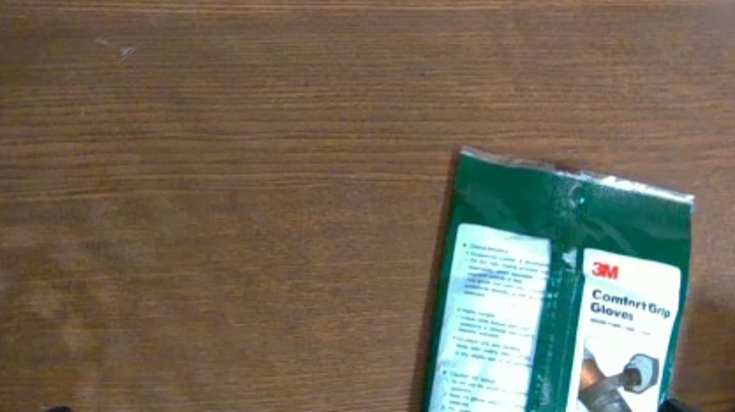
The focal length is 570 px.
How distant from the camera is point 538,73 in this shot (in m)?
0.35

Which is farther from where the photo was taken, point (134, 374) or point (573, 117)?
point (573, 117)

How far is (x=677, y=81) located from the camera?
0.35 meters

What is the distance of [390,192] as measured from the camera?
12.89 inches

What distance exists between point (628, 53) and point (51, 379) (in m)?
0.38

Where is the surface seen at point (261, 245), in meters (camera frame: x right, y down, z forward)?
(-0.058, 0.022, 0.317)

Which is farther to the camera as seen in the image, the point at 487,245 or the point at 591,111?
the point at 591,111

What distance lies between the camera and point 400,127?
33.5 cm

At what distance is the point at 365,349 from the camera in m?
0.31

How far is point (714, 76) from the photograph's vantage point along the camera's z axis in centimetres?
35.6

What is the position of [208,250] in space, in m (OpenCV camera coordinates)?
(-0.087, 0.025, 0.314)

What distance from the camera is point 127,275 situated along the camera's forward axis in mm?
308

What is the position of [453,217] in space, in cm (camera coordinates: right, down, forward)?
(4.8, 0.7, 32.1)

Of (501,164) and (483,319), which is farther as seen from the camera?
(501,164)

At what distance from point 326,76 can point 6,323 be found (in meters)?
0.22

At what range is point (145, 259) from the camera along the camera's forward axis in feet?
1.02

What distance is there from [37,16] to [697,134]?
0.40 m

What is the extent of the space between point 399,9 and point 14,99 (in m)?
0.23

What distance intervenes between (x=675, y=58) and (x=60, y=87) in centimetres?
36.6

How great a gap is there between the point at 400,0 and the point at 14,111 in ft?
0.75

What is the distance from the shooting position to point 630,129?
34.6 cm
